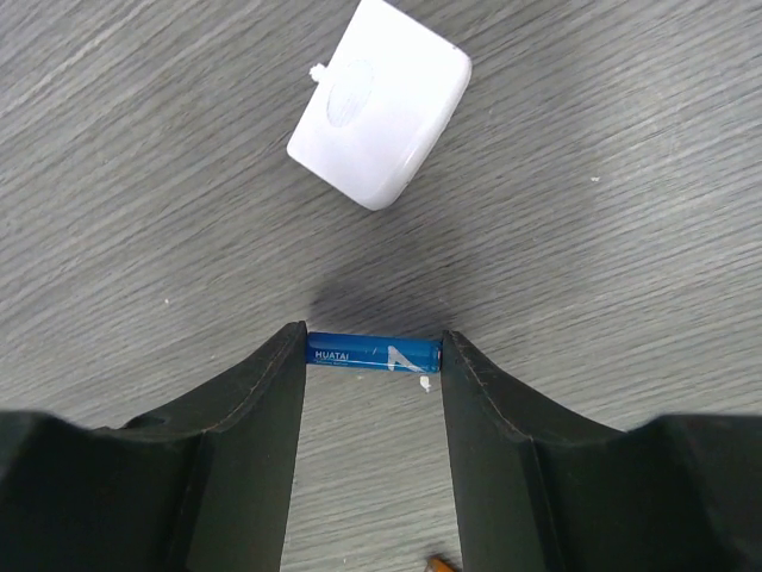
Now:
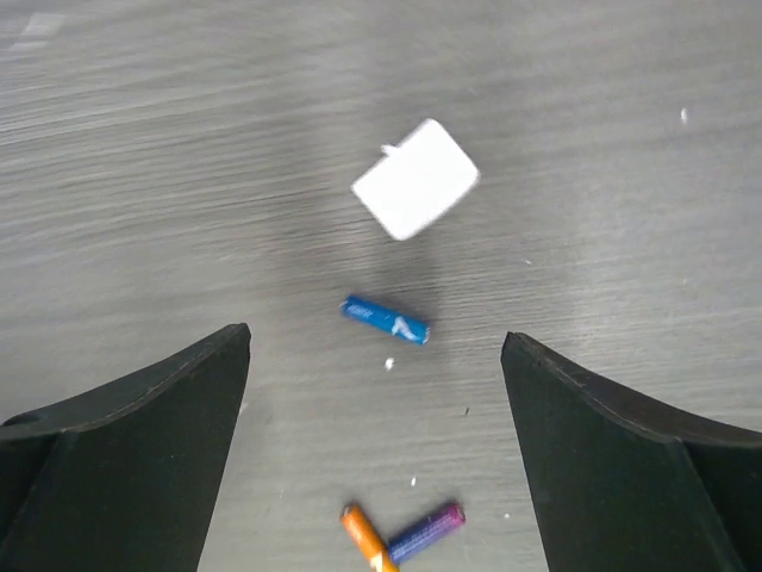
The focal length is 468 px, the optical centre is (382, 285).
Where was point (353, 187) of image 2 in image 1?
[288, 151]
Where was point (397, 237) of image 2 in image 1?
[372, 207]
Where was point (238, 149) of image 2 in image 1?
[119, 151]
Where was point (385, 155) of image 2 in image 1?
[316, 83]
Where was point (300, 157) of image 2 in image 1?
[201, 133]
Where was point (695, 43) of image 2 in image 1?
out of view
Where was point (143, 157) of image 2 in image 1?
[15, 204]
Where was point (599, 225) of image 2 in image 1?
[711, 75]
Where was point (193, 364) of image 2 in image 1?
on the gripper
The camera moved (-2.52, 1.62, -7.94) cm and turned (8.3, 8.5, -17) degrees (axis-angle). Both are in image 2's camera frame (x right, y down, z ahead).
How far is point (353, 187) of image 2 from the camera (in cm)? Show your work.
Same point in image 1: (288, 151)
Lens distortion: small
Without the rotation = (288, 151) rotated by (-8.3, -8.5, 17) degrees = (253, 186)
Shift in x = 253 - 353 = -100 px
Pixels from centre = 253 - 382 = -129 px
Depth = (focal length * move right - pixels from centre * move ahead) / shift = (468 * (-2.52) - (-129) * (-7.94)) / (-100) = (-1179.36 - 1024.26) / (-100) = -2203.62 / (-100) = 22.0 cm
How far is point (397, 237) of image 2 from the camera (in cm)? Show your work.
Same point in image 1: (372, 207)
Lens distortion: small
Without the rotation = (372, 207) rotated by (-8.3, -8.5, 17) degrees = (317, 264)
Shift in x = 317 - 397 = -80 px
Pixels from centre = 317 - 382 = -65 px
Depth = (focal length * move right - pixels from centre * move ahead) / shift = (468 * (-2.52) - (-65) * (-7.94)) / (-80) = (-1179.36 - 516.1) / (-80) = -1695.46 / (-80) = 21.2 cm
